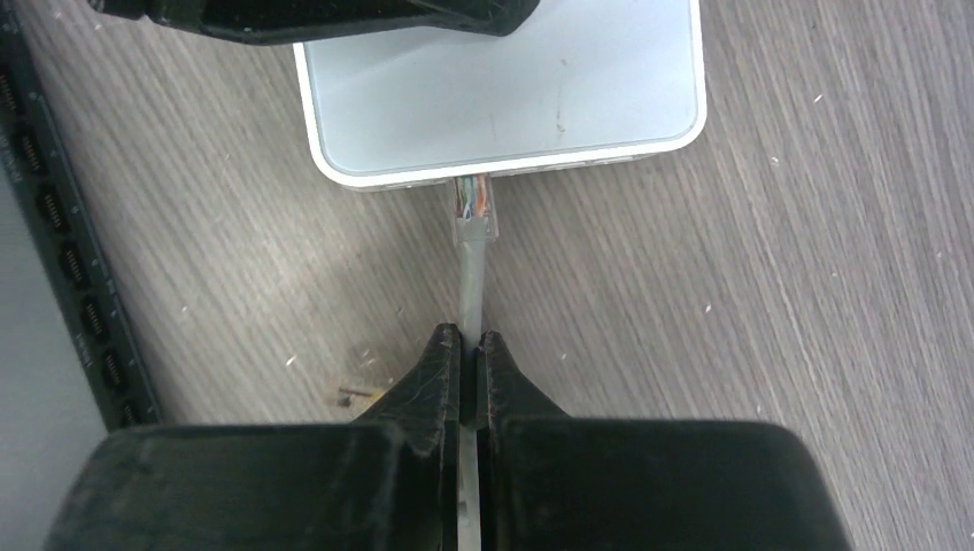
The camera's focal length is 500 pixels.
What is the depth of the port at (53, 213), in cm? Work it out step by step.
Real size ≈ 1.2 cm
Opposite edges: (40, 186), (63, 233)
Apparent size = √((63 − 40)² + (233 − 186)²) = 52 px
Distance from the camera = focal length × real size / apparent size = 500 × 1.2 / 52 = 11.5 cm
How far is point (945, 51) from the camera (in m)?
0.167
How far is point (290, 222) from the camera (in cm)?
14.2
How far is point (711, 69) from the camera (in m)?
0.155
